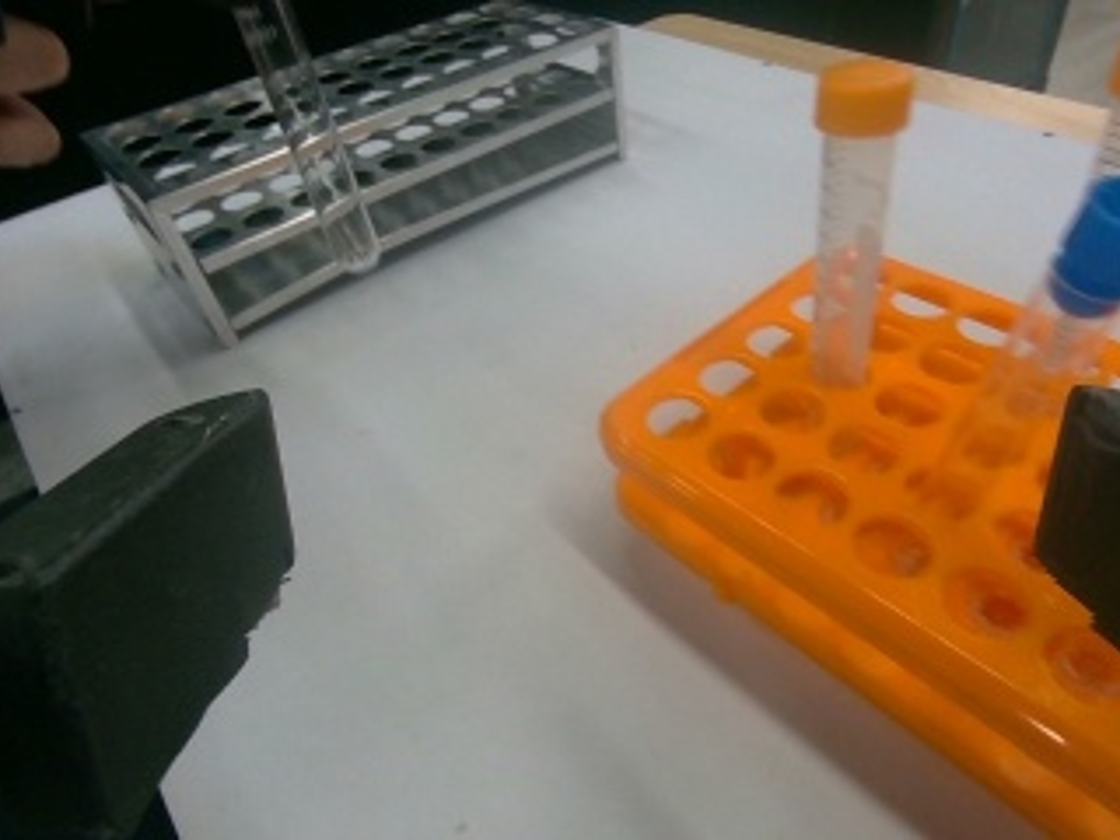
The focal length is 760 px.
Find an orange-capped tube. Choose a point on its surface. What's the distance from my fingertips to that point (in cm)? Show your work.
Where the fingertips would meet: pixel (667, 464), depth ≈ 11.2 cm
Orange-capped tube: pixel (862, 99), depth ≈ 16.4 cm
Ahead = object depth - fingertip depth = 16.4 - 11.2 = 5.2 cm
Right of the fingertips ≈ 4.6 cm
Down from the fingertips ≈ -7.6 cm
Distance = sqrt(ahead^2 + right^2 + down^2) = sqrt(5.2^2 + 4.6^2 + (-7.6)^2) = 10.3 cm
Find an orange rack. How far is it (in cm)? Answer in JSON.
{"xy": [771, 463], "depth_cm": 20.2}
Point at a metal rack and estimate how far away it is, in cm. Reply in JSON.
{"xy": [502, 141], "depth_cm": 38.5}
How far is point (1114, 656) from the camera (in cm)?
15.3
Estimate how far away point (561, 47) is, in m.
0.380
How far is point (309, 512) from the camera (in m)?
0.266
